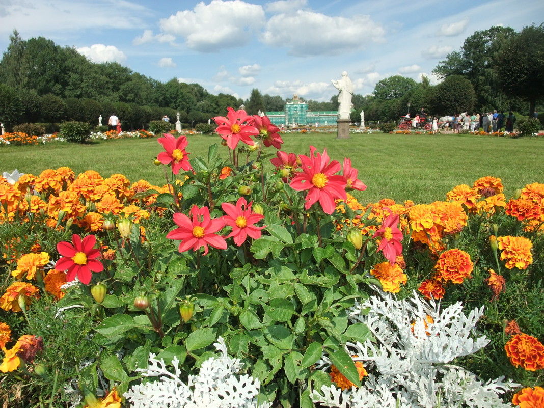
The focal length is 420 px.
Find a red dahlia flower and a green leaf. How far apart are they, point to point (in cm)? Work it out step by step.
Red dahlia flower: pixel (320, 181), depth ~ 56.6 cm
Green leaf: pixel (115, 325), depth ~ 57.1 cm
Offset in the image plane ~ 34.3 cm
Depth offset = 57.1 - 56.6 = 0.5 cm
Distance = sqrt(offset in the image plane**2 + depth offset**2) = sqrt(34.3**2 + 0.5**2) = 34.3 cm
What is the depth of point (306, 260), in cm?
65.3
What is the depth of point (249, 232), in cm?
58.9
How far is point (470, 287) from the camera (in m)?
0.709
